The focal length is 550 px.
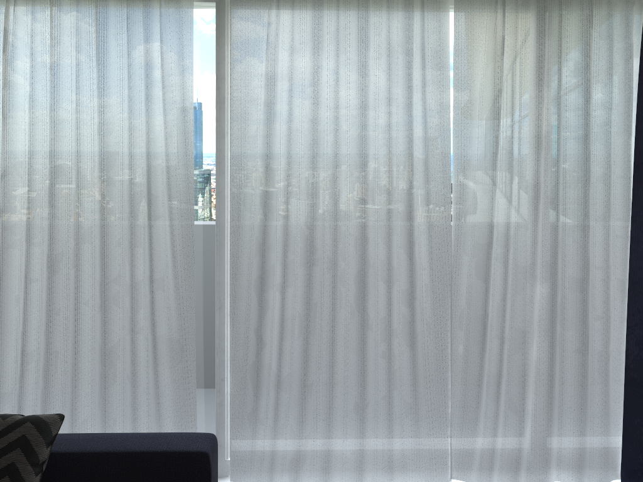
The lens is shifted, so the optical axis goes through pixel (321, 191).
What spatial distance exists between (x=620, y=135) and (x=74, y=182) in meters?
2.77

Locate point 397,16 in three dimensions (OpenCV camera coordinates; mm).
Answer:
(383, -879, 2787)

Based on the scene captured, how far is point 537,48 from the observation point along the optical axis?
2749mm

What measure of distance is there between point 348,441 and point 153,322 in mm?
1158

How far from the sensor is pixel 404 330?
9.19 feet

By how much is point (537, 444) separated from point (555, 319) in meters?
0.65

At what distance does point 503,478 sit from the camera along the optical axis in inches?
112

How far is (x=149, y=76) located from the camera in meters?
2.74

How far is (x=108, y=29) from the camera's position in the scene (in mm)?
2748

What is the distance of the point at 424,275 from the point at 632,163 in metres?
1.18

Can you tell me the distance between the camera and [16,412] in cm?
281

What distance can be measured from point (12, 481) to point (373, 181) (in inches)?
76.3

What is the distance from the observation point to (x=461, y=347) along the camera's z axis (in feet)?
9.27

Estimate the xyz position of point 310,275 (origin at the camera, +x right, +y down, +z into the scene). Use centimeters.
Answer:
(-5, 42, 274)

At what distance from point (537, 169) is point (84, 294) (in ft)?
7.74

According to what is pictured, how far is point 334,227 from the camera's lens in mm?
2763

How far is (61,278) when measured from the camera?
9.17 ft

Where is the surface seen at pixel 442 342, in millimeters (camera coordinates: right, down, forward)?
(611, 762, 2802)
